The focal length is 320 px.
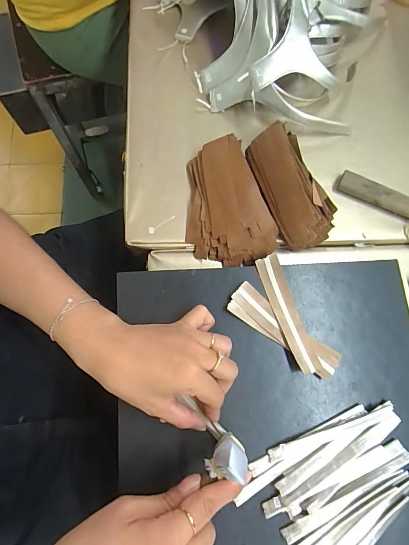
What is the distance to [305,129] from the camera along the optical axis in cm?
40.3

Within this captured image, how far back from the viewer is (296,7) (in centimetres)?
36.8

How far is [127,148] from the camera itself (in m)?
0.395

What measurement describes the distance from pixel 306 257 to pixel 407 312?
0.386 ft

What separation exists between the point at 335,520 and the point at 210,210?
312mm

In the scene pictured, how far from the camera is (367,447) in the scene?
0.974ft

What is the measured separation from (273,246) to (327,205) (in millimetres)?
73

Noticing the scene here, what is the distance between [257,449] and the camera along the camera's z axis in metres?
0.299

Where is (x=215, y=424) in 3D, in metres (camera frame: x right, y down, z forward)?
(0.010, 0.142, 0.300)

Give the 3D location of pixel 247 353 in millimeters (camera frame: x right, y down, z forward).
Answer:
(43, 81, 319)

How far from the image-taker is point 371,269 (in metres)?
0.348

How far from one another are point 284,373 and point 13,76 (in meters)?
0.841

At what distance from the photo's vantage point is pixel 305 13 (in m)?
0.370

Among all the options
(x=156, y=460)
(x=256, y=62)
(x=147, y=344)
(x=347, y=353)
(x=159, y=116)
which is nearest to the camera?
(x=147, y=344)

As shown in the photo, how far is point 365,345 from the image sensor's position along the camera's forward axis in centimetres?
32.7

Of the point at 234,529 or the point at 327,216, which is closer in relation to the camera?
the point at 234,529

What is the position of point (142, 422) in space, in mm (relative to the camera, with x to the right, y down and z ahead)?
(-59, 143, 306)

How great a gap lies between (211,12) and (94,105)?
45.4 cm

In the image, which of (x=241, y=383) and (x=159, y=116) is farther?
(x=159, y=116)

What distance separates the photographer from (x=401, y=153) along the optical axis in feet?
1.331

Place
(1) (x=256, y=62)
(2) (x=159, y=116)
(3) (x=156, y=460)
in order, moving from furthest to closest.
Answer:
(2) (x=159, y=116) → (1) (x=256, y=62) → (3) (x=156, y=460)

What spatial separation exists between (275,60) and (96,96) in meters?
0.532

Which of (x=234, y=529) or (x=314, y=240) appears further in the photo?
(x=314, y=240)
